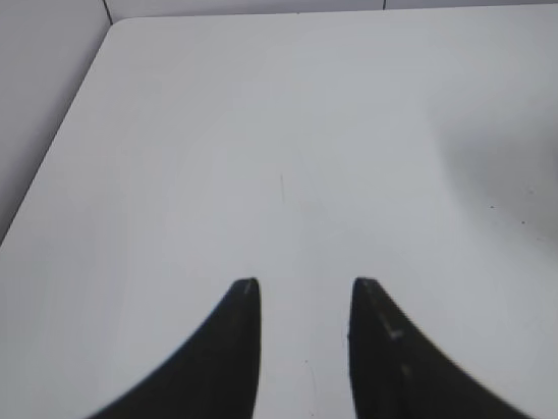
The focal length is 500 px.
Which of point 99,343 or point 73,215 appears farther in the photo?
point 73,215

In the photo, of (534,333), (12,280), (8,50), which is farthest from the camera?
(8,50)

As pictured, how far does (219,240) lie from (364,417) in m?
0.344

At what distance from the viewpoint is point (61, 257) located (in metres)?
0.439

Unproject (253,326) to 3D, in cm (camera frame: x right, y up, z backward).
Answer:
(-0.5, -2.4, -10.5)

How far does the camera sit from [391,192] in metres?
0.465

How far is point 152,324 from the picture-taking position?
1.286 ft

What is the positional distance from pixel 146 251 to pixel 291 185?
0.476ft

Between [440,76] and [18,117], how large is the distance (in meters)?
0.461

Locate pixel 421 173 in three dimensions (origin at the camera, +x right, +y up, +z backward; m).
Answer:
(0.137, 0.034, -0.479)

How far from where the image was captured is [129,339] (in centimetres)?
38.5

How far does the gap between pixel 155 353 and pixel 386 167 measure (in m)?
0.267

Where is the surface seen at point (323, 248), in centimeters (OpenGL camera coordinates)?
(3.8, -3.3, -42.8)

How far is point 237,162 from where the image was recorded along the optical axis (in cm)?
50.3

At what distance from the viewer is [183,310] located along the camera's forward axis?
39.8 centimetres

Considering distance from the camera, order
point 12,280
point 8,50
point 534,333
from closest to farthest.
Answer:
point 534,333 → point 12,280 → point 8,50

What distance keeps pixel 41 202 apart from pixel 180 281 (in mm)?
172

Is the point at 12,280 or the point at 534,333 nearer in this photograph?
the point at 534,333

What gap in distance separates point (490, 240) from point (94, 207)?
35.6cm

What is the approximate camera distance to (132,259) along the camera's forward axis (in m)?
0.433

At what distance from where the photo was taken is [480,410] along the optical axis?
0.069 metres

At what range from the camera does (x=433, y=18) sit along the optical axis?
665mm

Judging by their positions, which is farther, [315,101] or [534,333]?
[315,101]
